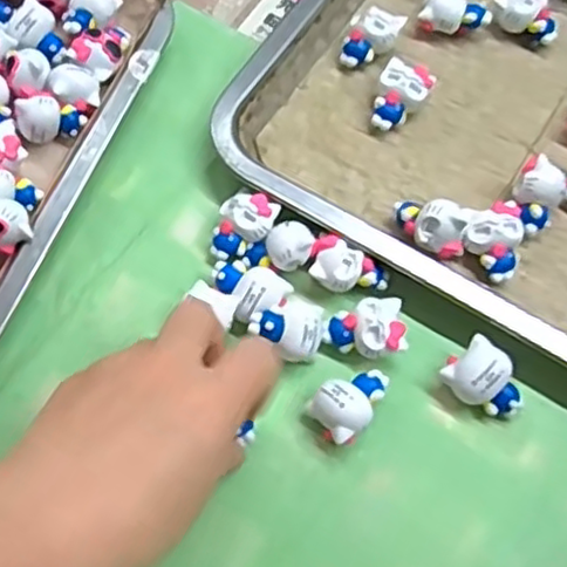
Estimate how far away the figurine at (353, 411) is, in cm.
32.0
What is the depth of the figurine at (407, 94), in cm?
37.6
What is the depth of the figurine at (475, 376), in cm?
32.0
